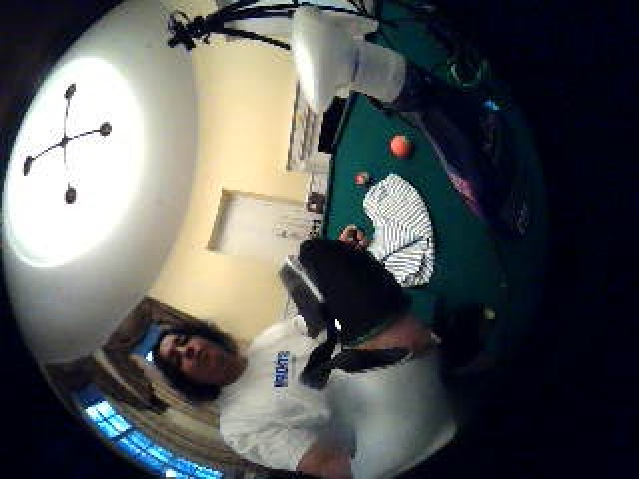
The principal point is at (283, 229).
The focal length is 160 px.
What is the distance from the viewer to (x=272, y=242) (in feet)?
11.126

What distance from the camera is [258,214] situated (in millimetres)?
3617

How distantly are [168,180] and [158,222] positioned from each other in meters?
0.968

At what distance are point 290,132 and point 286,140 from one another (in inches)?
10.50

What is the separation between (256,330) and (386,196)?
285.4 cm

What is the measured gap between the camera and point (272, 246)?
3362 millimetres

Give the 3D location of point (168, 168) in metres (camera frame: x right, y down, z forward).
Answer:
(-2.535, -1.350, 2.783)

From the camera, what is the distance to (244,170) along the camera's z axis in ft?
11.150

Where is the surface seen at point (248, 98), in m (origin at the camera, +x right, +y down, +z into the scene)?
(-0.747, -2.850, 2.664)

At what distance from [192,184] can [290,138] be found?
2645 mm

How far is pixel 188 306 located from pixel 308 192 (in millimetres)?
3448

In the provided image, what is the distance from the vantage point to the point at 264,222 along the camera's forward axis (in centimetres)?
355.1

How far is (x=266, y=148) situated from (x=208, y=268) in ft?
9.493

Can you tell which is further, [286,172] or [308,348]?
[286,172]

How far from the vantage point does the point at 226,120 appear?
293.2cm

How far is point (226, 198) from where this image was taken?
3.751m

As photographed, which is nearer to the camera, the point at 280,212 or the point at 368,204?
the point at 368,204

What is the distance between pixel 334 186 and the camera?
1313 millimetres

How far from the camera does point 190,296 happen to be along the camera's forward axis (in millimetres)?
2629

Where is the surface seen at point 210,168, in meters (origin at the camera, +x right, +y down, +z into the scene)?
(-1.772, -1.492, 3.424)

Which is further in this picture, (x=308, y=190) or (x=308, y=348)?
(x=308, y=190)
